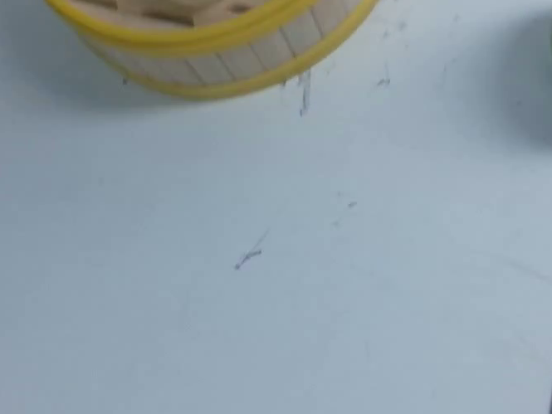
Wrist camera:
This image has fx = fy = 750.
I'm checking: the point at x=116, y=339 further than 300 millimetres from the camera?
yes
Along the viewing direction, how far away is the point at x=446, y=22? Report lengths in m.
0.413
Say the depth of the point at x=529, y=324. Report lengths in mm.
359
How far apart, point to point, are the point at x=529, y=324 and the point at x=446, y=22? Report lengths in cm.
17.0
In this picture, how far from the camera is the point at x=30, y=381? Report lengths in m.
0.430
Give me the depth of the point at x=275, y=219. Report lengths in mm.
413
